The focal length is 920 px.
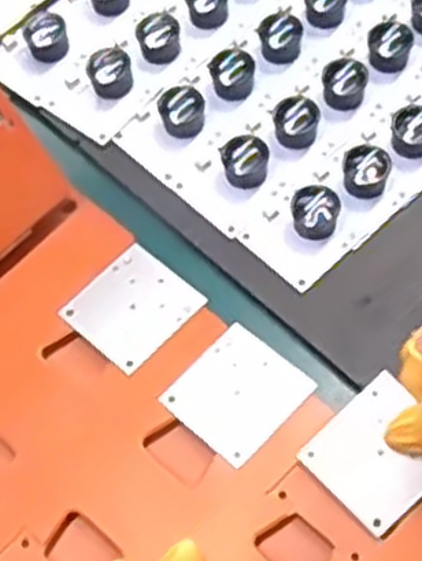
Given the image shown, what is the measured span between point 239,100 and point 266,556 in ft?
0.80

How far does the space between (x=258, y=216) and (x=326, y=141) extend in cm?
5.7

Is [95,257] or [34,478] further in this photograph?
[95,257]

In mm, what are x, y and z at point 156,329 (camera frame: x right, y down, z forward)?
(-23, 21, 385)

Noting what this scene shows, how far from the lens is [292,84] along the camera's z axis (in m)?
0.48

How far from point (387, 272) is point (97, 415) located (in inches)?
6.06

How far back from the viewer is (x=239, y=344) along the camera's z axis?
1.244ft

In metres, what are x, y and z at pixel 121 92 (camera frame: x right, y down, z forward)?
(-0.045, -0.094, 0.481)

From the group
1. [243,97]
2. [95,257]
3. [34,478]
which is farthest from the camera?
[243,97]

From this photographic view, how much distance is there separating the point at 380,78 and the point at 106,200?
0.15m

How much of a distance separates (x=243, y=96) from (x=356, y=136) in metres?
0.06

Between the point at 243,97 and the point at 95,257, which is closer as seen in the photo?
the point at 95,257

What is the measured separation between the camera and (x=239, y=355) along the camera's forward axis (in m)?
0.38

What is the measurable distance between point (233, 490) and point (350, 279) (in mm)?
126

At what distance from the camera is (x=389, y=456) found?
34.2 cm

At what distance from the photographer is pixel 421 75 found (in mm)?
482

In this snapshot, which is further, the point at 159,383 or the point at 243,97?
the point at 243,97

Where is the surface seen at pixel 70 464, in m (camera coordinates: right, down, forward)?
(-0.056, 0.073, 0.359)

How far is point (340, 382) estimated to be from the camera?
403 mm

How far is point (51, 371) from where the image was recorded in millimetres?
381

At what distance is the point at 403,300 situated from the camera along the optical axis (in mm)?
424

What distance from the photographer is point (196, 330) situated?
15.08 inches

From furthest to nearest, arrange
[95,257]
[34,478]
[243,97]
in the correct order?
[243,97]
[95,257]
[34,478]
